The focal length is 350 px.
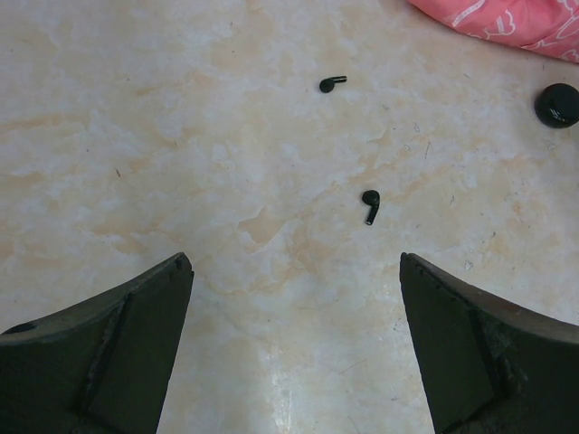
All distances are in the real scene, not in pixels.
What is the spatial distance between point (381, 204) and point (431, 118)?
111 mm

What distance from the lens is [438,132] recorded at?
0.36 m

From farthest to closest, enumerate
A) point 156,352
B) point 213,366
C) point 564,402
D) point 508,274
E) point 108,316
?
1. point 508,274
2. point 213,366
3. point 156,352
4. point 108,316
5. point 564,402

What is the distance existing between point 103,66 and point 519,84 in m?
0.43

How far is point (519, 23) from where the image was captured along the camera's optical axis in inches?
13.96

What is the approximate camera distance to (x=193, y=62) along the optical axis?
0.34m

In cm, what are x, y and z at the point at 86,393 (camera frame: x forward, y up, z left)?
(7.5, -3.8, 4.5)

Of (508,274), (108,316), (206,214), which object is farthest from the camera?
(508,274)

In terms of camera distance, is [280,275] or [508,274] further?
[508,274]

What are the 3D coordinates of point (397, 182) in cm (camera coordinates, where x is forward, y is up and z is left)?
(34.4, 3.4, -10.1)

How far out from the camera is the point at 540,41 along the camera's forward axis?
14.35 inches

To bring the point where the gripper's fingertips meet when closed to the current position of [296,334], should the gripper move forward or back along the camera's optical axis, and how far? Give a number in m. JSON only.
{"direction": "forward", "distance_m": 0.153}

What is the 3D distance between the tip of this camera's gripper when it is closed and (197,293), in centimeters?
17.6

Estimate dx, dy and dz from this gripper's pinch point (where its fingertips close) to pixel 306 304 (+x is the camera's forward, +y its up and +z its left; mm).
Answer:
(160, -57, -10)

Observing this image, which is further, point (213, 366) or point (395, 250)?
point (395, 250)

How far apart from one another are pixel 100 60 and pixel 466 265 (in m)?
0.40

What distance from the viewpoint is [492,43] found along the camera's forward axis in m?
0.40

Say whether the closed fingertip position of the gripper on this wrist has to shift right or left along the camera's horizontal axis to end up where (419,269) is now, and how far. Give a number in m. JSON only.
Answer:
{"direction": "right", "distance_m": 0.044}

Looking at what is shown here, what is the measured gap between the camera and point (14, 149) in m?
0.30

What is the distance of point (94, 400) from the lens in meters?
0.08

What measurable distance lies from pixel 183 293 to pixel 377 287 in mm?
221

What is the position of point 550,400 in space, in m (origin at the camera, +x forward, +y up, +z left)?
(0.062, -0.033, -0.046)

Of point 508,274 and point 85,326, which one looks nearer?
point 85,326

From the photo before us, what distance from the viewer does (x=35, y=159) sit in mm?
301

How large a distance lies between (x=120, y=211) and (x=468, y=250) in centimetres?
32.2

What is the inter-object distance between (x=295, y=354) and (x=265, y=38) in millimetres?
305

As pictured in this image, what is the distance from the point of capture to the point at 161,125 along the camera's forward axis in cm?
32.3
